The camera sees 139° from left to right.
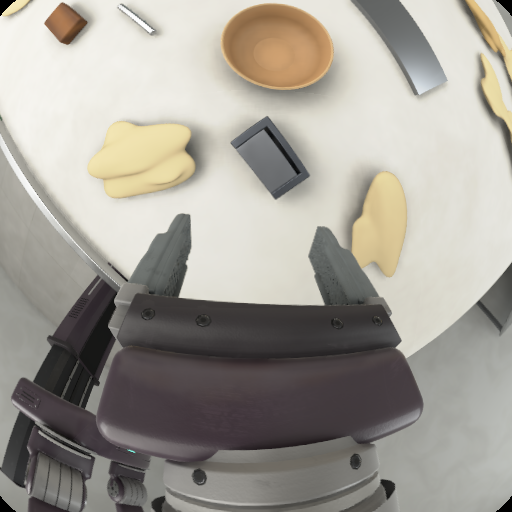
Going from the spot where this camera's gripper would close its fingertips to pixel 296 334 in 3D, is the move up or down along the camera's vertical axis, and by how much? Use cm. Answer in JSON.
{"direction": "down", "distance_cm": 3.8}

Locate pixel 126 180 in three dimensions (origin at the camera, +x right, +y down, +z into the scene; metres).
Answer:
(-0.208, -0.121, 0.281)

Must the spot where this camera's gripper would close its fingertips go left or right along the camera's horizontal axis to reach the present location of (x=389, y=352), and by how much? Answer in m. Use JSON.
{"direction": "right", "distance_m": 0.046}

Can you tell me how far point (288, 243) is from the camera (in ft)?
1.244

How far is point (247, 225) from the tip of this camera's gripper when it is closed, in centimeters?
20.8

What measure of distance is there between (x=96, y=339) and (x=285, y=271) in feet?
2.169

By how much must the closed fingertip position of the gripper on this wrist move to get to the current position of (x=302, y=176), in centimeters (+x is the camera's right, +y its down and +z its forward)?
(6.4, -9.2, 11.4)

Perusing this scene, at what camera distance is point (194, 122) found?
26.6cm

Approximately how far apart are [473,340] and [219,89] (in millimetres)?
3079

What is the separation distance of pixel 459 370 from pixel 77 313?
313.9 centimetres

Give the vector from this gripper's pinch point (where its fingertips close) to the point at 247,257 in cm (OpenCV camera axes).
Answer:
(-1.4, 1.7, 23.6)

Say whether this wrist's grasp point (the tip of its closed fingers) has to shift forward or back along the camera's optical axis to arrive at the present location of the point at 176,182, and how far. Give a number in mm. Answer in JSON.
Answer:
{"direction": "forward", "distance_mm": 141}

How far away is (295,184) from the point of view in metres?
0.272

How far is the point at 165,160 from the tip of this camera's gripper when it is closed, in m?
0.209

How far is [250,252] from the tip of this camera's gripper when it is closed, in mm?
232

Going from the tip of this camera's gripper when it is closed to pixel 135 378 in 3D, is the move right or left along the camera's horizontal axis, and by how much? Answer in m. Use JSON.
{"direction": "left", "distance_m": 0.028}

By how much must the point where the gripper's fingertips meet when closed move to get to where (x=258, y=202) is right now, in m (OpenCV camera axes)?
(0.006, -0.073, 0.185)

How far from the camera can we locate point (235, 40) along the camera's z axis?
18.5 centimetres

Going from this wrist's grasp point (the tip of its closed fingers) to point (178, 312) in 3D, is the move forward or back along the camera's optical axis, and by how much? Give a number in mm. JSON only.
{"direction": "back", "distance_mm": 92}

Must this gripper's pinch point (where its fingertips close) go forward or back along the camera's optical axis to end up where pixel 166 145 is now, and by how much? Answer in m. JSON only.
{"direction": "forward", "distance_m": 0.094}
